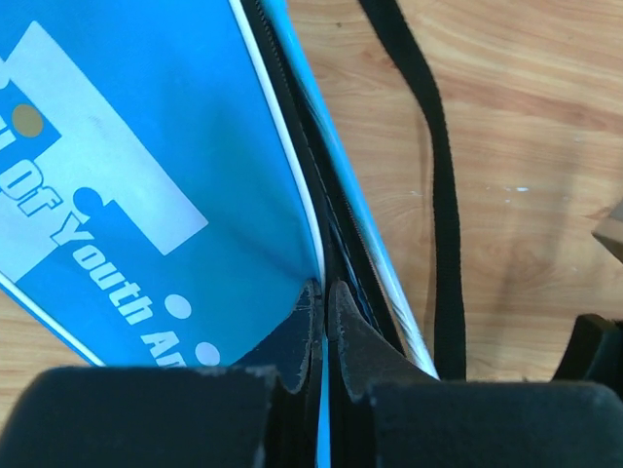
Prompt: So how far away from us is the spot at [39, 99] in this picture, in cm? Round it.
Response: 18

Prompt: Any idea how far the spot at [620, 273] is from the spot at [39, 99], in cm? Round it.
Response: 38

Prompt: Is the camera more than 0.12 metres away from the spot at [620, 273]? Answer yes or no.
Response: Yes

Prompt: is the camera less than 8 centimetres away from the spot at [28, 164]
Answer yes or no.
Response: No

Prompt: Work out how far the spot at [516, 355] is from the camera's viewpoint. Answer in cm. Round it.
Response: 30

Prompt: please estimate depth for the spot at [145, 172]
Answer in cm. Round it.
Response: 18

